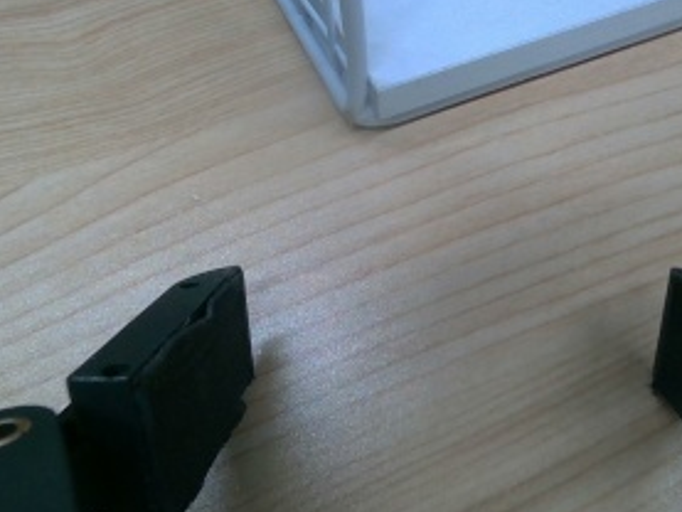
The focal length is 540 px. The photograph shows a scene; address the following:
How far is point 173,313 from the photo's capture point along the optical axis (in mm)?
77

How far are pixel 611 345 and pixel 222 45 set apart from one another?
127 mm

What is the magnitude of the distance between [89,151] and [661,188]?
0.452 ft

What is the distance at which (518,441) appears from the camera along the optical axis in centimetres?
9.4

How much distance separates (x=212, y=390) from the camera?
80 mm

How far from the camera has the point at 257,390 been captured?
0.105 metres

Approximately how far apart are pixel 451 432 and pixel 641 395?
37mm

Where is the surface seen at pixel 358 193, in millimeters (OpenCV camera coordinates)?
(4, -15, 125)

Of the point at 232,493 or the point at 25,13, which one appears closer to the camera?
the point at 232,493

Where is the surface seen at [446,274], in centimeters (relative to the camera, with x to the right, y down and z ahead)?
(2.3, 0.4, 11.3)

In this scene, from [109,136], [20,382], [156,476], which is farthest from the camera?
[109,136]

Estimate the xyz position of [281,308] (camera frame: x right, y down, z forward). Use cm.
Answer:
(-1.2, 1.1, 11.2)

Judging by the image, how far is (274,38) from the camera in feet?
0.504

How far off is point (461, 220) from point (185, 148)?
69mm

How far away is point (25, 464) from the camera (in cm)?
5.8

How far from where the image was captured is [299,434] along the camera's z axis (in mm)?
99

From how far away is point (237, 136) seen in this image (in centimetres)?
13.7

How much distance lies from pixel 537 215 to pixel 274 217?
0.196 ft

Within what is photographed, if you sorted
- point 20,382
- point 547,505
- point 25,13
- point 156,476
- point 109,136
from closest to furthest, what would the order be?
point 156,476 < point 547,505 < point 20,382 < point 109,136 < point 25,13

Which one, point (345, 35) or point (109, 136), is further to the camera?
point (109, 136)

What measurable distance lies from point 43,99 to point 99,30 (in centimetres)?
2.8

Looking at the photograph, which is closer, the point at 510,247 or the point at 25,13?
the point at 510,247

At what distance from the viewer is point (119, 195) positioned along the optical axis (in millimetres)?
131
